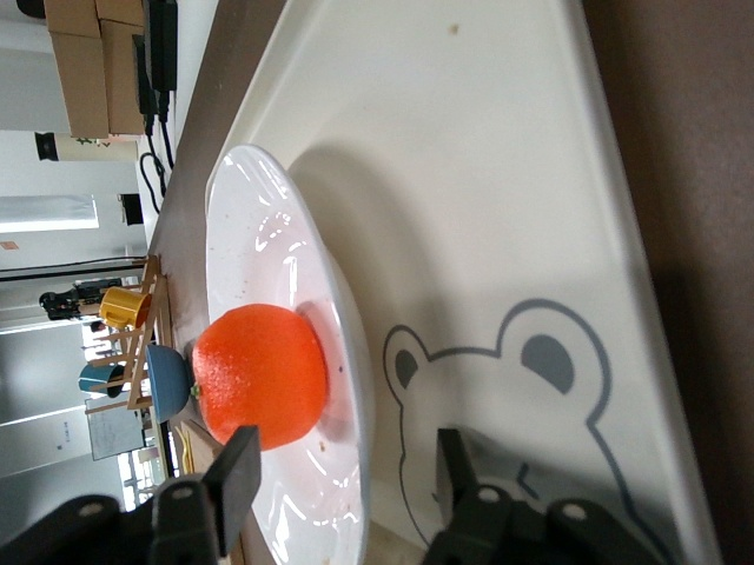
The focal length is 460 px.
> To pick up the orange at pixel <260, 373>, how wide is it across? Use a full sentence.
The physical width of the orange at pixel <260, 373> comes out to 6 centimeters.
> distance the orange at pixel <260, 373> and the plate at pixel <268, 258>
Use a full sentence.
As the crow flies, the orange at pixel <260, 373> to the plate at pixel <268, 258> is 9 centimeters.
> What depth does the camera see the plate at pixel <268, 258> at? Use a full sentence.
From where the picture was taken, the plate at pixel <268, 258> is about 28 centimeters away.
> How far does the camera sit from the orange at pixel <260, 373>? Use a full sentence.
Measured from the camera, the orange at pixel <260, 373> is 21 centimeters away.
